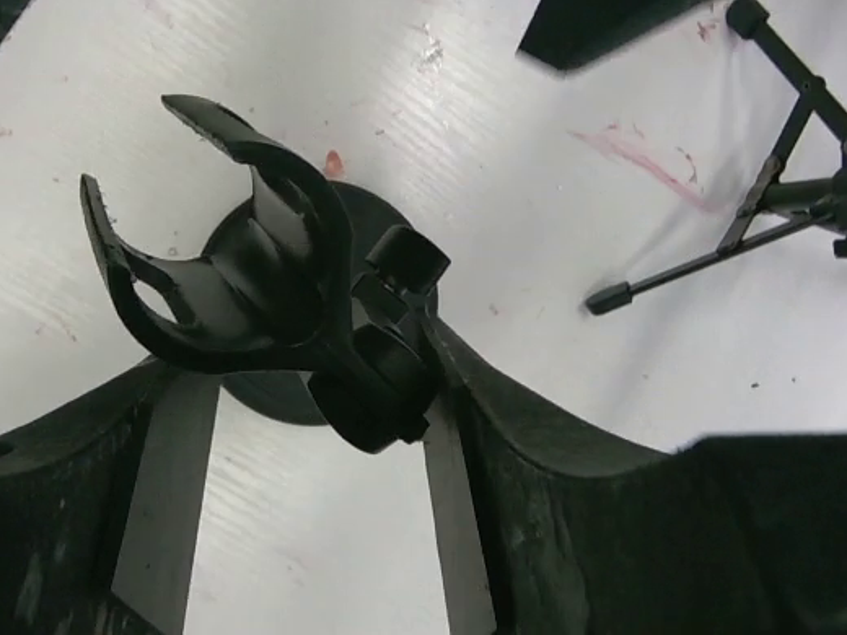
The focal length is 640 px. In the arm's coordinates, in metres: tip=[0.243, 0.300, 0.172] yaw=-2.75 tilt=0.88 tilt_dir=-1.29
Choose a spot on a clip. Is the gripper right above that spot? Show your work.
Clip: pixel (225, 277)
Going straight down, the gripper lands at: (317, 332)
Error right in the picture ≈ -0.020 m
Error up in the picture ≈ 0.015 m
Picture right, in the arm's axes = (cos(yaw), sin(yaw)) = (cos(-2.75), sin(-2.75)) = (-0.924, -0.382)
Picture up, in the arm's axes = (-sin(yaw), cos(yaw)) = (0.382, -0.924)
Move = error right * picture right + error up * picture up = -0.020 * (-0.924, -0.382) + 0.015 * (0.382, -0.924) = (0.024, -0.006) m
New position = tip + move = (0.243, 0.300) + (0.024, -0.006) = (0.267, 0.294) m
Length of the move = sqrt(0.024^2 + (-0.006)^2) = 0.025 m
Lined up (within 0.02 m)? 0.025 >= 0.02, so no
